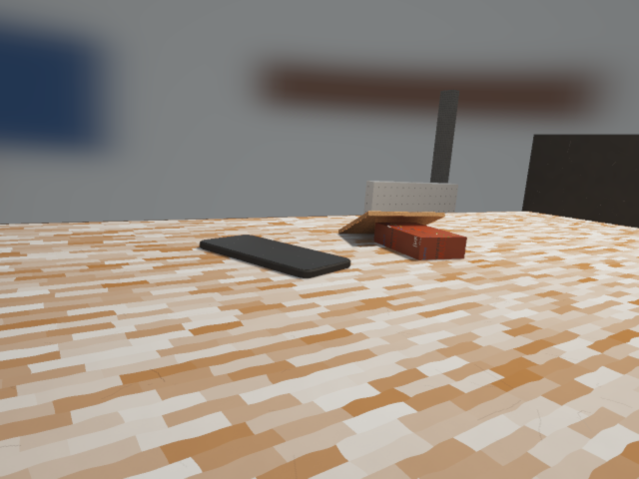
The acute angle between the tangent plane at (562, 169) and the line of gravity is 0 degrees.
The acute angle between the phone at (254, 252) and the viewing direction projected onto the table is 52 degrees.
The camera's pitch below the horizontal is 11 degrees.
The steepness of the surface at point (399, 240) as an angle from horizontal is 90 degrees.
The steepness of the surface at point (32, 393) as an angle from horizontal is 0 degrees.
